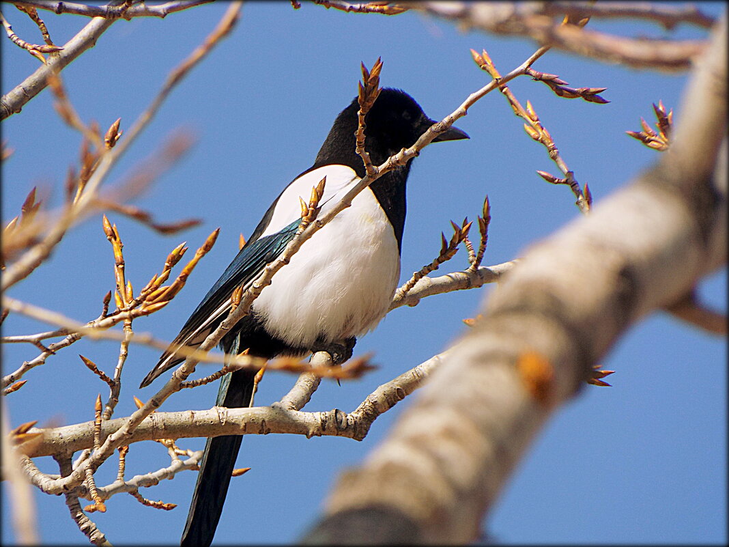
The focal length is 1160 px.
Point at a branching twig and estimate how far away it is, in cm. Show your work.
Location: (439, 259)
Edge pixels: (396, 299), (470, 223)
Size in pixels = √((470 − 396)² + (299 − 223)²) = 106 px
Real size ≈ 9.0 cm
Depth = focal length × real size ÷ size in pixels = 1160 × 9.0 ÷ 106 = 98.5 cm
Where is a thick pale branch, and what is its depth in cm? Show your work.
Location: (239, 419)
Edge pixels: (21, 449), (444, 355)
Size in pixels = √((444 − 21)² + (449 − 355)²) = 433 px
Real size ≈ 33.1 cm
Depth = focal length × real size ÷ size in pixels = 1160 × 33.1 ÷ 433 = 88.7 cm
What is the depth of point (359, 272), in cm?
103.3
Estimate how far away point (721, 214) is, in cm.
54.1
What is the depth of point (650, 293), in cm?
53.6
